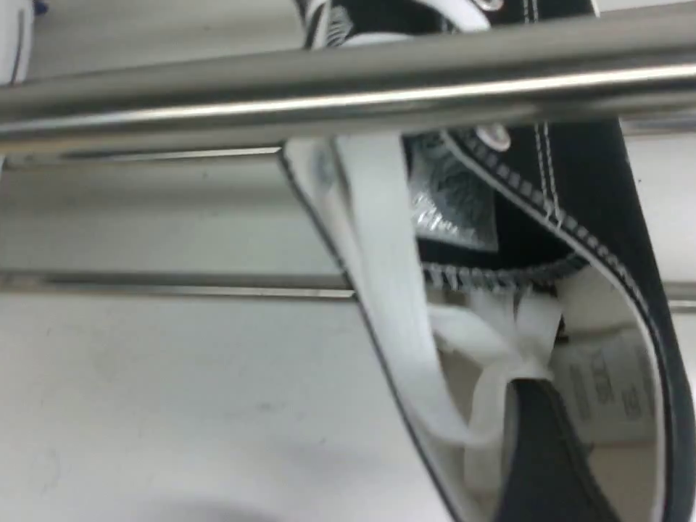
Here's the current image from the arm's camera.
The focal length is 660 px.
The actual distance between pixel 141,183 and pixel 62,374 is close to 11.8 centimetres.
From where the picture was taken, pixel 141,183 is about 39.0 centimetres away.
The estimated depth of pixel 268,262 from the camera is 34.9 centimetres.
